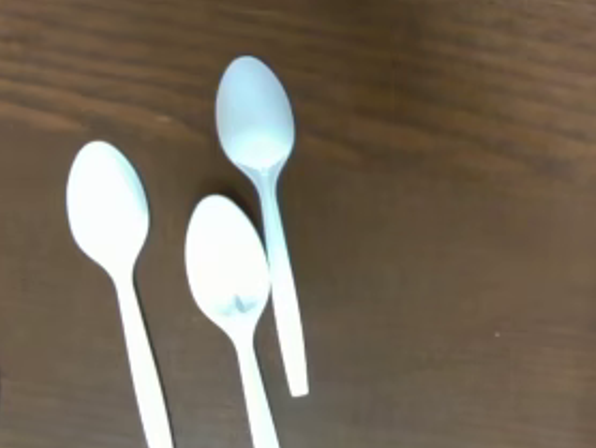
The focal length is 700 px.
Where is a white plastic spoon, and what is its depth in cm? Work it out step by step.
Position in the image: (251, 108)
Edges: (244, 59), (300, 395)
Apparent size = √((300 − 244)² + (395 − 59)²) = 341 px
Real size ≈ 16.7 cm
Distance = focal length × real size / apparent size = 700 × 16.7 / 341 = 34.3 cm
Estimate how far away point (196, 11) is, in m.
0.346
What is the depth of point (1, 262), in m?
0.329
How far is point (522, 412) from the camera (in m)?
0.340
